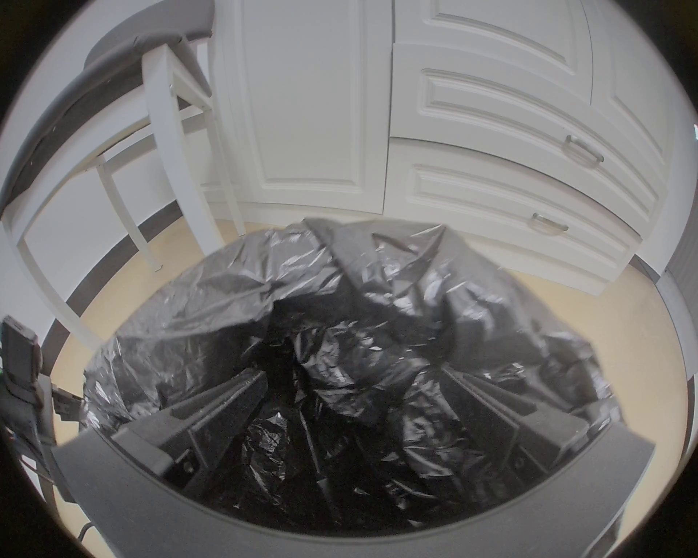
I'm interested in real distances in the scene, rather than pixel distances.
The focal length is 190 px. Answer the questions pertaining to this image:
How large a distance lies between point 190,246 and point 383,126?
0.702m

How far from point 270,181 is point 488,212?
0.558 metres

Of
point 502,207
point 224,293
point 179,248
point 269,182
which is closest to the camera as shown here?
point 224,293

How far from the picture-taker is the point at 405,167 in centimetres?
34.8

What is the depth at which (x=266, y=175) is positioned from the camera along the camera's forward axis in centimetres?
45.9

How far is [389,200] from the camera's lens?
1.359 feet

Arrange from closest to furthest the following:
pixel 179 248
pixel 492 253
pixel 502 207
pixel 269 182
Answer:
pixel 502 207 → pixel 492 253 → pixel 269 182 → pixel 179 248

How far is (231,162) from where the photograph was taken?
44.9 centimetres

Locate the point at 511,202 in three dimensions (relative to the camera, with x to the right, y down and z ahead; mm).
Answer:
(351, -165, 310)

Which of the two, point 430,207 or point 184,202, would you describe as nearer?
point 184,202

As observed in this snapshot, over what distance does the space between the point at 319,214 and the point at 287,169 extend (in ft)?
0.487

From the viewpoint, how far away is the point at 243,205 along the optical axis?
1.843 ft

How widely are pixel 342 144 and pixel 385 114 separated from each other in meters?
0.109

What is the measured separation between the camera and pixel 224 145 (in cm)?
41.0

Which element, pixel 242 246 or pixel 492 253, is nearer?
pixel 242 246

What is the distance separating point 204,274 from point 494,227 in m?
0.512

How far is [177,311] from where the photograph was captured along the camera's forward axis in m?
0.064

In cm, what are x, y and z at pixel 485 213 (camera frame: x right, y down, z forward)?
(30.5, -14.8, 35.2)

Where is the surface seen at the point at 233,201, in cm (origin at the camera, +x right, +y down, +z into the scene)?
(-34.7, -23.5, 48.6)

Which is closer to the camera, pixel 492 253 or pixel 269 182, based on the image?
pixel 492 253

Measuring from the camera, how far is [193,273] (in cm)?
7.6

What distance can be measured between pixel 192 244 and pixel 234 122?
43.8 centimetres

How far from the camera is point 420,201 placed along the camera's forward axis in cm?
39.0
